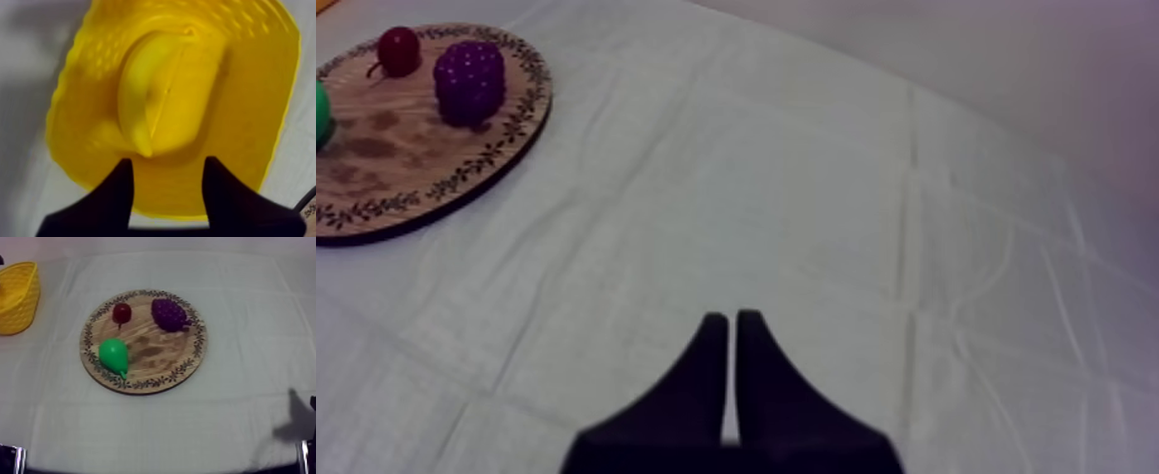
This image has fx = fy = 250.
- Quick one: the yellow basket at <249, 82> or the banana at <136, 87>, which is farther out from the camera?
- The banana
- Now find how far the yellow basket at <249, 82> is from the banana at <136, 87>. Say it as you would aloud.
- Thirteen centimetres
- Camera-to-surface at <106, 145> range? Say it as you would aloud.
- Twenty-seven centimetres
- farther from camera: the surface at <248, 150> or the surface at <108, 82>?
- The surface at <108, 82>
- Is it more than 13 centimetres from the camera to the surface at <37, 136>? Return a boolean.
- True
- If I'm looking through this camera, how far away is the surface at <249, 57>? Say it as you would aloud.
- Twenty-five centimetres
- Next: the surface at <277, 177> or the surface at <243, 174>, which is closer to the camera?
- The surface at <243, 174>
